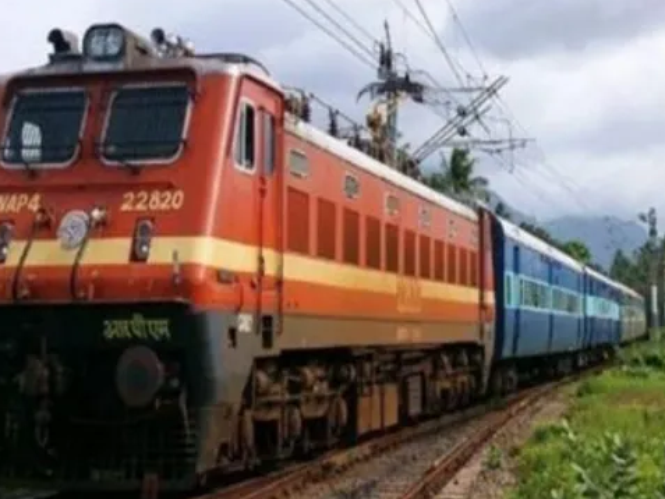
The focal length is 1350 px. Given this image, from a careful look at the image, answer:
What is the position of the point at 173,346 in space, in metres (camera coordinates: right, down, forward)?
(-1.26, 0.77, 10.66)

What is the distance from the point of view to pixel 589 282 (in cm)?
4316

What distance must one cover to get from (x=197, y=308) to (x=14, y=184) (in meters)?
2.12

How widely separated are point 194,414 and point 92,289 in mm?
1284

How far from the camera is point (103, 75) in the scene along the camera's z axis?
1167 centimetres

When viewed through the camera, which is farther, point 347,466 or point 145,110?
point 347,466

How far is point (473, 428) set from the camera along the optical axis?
805 inches

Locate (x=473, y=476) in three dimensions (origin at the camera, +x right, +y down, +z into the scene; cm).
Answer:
(149, 239, 1428)

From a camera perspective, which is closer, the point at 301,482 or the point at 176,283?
the point at 176,283

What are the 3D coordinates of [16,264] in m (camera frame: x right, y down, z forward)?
(-2.59, 0.12, 11.00)

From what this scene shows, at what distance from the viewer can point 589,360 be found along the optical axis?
4765 cm

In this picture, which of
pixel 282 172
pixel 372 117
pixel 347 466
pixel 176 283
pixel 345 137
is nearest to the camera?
pixel 176 283

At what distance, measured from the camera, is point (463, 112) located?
31658 mm

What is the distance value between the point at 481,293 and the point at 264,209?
476 inches

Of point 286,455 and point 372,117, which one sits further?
point 372,117

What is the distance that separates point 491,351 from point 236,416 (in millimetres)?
13592

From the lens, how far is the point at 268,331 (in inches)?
475

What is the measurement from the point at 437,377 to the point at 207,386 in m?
10.3

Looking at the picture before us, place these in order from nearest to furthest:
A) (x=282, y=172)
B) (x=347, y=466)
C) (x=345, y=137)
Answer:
(x=282, y=172), (x=347, y=466), (x=345, y=137)

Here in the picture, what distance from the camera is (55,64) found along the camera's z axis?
12.0 meters

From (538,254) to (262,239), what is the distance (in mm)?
20902

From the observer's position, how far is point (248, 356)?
11.5 m

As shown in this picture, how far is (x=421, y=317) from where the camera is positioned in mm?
18425
